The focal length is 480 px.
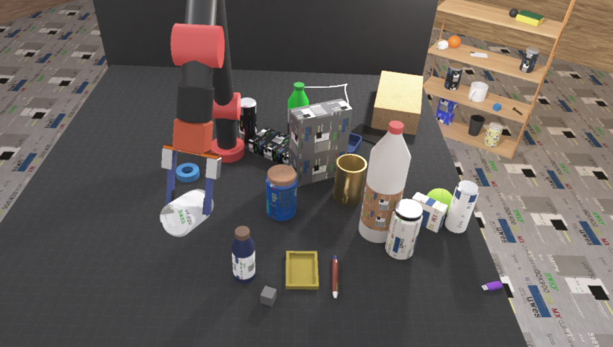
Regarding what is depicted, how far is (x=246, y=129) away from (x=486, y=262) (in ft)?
2.45

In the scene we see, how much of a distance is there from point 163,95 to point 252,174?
21.42 inches

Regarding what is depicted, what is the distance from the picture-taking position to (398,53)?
5.920 feet

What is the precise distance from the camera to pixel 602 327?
5.992ft

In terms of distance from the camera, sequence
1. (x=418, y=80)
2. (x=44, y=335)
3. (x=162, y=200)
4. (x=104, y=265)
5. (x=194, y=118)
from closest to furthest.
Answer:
1. (x=194, y=118)
2. (x=44, y=335)
3. (x=104, y=265)
4. (x=162, y=200)
5. (x=418, y=80)

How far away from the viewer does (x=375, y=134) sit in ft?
5.00

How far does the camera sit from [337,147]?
50.97 inches

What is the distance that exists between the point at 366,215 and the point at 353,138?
40.7 centimetres

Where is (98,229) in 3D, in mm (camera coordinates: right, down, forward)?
(-500, 135, 1159)

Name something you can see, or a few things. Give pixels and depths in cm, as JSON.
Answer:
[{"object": "plug", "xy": [491, 286], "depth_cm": 106.6}, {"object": "can", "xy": [247, 119], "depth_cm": 140.6}, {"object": "jar", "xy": [281, 192], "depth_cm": 114.5}, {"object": "box", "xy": [398, 101], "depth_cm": 154.7}]

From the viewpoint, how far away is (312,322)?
98.4 cm

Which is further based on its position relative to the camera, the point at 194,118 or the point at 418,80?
the point at 418,80

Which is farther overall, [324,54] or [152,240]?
[324,54]

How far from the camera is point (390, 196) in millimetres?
1074

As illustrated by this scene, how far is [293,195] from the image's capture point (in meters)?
1.17

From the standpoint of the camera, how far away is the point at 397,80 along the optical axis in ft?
5.45

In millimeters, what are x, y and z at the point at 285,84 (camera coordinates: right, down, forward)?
(-78, -324, 1765)

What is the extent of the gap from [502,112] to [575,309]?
1092 mm
